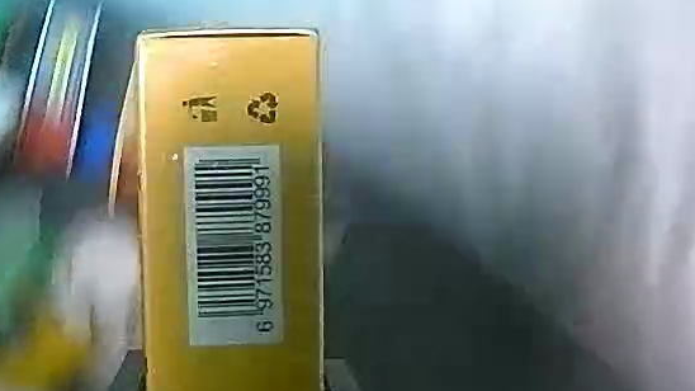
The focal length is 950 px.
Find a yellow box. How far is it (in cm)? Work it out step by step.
Location: (225, 102)
Edge pixels: (144, 335), (322, 332)
Apparent size = sqrt((322 - 144)**2 + (335 - 332)**2) = 178 px
Real size ~ 2.1 cm
Depth = focal length * real size / apparent size = 950 * 2.1 / 178 = 11.2 cm
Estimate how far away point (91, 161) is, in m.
0.534
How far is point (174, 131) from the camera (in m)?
0.109
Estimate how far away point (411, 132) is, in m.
0.551
